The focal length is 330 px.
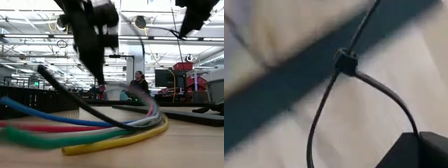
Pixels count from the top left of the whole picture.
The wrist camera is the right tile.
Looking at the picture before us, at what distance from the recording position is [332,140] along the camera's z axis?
329 millimetres

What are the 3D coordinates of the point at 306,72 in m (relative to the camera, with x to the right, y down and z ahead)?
(-0.029, -0.012, 0.347)

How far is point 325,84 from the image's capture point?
1.130 feet

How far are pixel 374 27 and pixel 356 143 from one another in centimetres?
12.7

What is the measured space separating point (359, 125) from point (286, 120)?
73mm

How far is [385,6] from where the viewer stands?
368 millimetres

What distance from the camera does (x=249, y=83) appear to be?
0.35 m

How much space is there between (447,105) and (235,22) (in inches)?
9.54

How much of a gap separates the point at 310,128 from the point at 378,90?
7.7cm

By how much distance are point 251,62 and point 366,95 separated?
0.12m

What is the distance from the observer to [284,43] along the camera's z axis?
0.36 meters

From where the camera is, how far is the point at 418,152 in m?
0.09

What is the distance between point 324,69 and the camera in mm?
347

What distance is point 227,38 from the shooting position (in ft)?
1.21

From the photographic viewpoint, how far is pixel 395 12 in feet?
1.20

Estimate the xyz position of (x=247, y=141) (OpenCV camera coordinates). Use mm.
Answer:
(-83, 56, 332)

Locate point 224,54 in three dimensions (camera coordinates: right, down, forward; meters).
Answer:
(-0.113, -0.030, 0.362)
